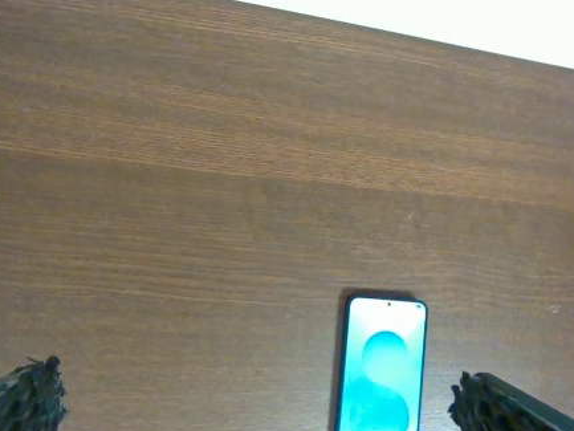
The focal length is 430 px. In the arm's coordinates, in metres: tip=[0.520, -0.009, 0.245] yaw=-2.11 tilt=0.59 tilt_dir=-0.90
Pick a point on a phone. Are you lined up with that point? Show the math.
Phone: pixel (377, 425)
Going straight down, the gripper lands at: (190, 310)
Error right in the picture: about 0.157 m
Error up in the picture: about -0.096 m
Picture right, in the arm's axes = (cos(yaw), sin(yaw)) = (cos(-2.11), sin(-2.11)) = (-0.513, -0.858)
Picture up, in the arm's axes = (-sin(yaw), cos(yaw)) = (0.858, -0.513)
Move = error right * picture right + error up * picture up = 0.157 * (-0.513, -0.858) + (-0.096) * (0.858, -0.513) = (-0.163, -0.085) m
Goal = tip + move = (0.520, -0.009) + (-0.163, -0.085) = (0.357, -0.094) m
Length of the move = sqrt((-0.163)^2 + (-0.085)^2) = 0.184 m
Lined up (within 0.02 m)? 0.184 >= 0.02, so no
